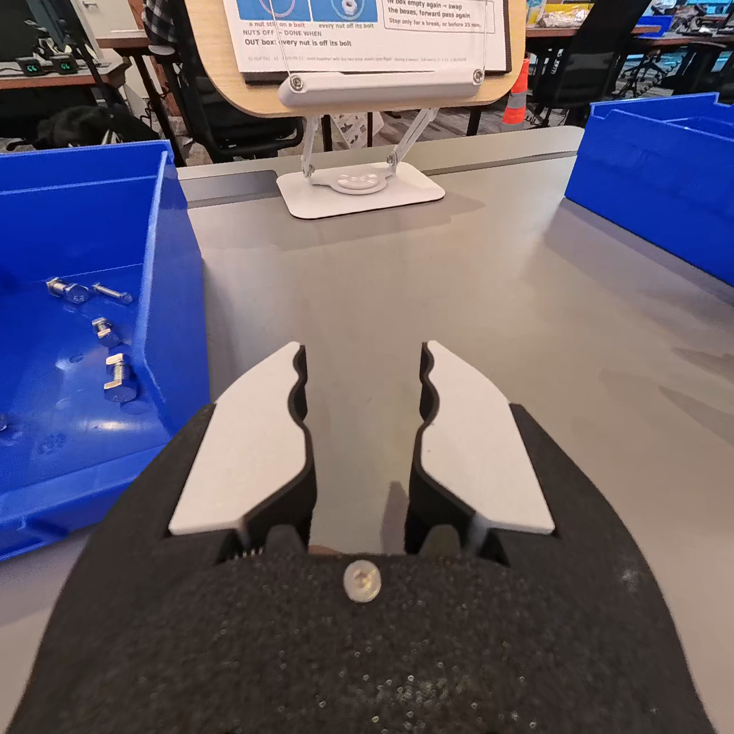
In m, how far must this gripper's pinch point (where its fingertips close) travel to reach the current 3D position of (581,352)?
0.20

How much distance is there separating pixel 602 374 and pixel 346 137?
2.44m

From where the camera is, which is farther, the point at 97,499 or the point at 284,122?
the point at 284,122

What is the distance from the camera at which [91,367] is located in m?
0.23

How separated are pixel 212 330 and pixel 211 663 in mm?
258

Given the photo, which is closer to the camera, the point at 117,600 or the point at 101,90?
the point at 117,600

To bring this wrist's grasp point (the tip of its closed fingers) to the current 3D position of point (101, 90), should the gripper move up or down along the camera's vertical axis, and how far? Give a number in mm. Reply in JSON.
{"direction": "up", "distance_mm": 1117}

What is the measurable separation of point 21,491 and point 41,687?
0.13 metres

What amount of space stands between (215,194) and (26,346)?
1.041 feet

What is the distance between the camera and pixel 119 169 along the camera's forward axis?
10.75 inches

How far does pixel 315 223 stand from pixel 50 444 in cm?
33.3

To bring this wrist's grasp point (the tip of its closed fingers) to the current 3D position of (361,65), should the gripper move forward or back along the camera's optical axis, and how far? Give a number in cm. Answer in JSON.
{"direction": "forward", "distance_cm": 15.7}

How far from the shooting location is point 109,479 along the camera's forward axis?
5.06 inches

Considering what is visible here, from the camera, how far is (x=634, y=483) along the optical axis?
7.00 inches

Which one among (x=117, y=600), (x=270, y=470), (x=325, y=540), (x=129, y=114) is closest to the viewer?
(x=117, y=600)

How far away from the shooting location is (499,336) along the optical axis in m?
0.26

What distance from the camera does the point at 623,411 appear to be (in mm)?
209

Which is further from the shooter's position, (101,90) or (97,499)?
(101,90)

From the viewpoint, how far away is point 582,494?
0.07m

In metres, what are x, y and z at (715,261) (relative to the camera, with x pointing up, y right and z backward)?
(0.105, 0.348, -0.307)

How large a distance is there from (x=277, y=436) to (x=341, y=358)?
6.44 inches

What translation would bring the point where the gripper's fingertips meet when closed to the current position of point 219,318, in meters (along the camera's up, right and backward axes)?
(0.034, -0.130, -0.130)

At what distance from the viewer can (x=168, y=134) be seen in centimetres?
192.0

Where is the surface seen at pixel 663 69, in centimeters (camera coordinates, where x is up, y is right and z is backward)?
(342.8, 341.9, -354.7)

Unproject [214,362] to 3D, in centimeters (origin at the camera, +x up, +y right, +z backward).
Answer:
(0.4, -11.9, -23.9)

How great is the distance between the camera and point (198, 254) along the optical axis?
31.2 centimetres

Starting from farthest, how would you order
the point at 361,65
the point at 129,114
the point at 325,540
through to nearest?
the point at 129,114, the point at 361,65, the point at 325,540
